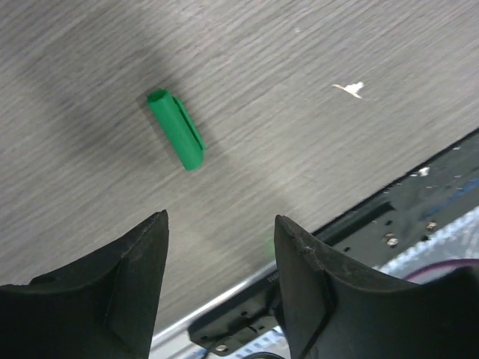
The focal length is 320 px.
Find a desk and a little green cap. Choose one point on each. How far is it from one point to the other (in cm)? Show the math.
Desk: at (21, 90), depth ≈ 13.0 cm
Little green cap: at (176, 129), depth ≈ 15.2 cm
Gap across the image ≈ 6.1 cm
Depth gap = 15.2 - 13.0 = 2.2 cm
Total distance = √(gap across the image² + depth gap²) = √(6.1² + 2.2²) = 6.5 cm
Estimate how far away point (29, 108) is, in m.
0.135
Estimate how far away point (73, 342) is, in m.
0.060
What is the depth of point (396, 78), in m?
0.189
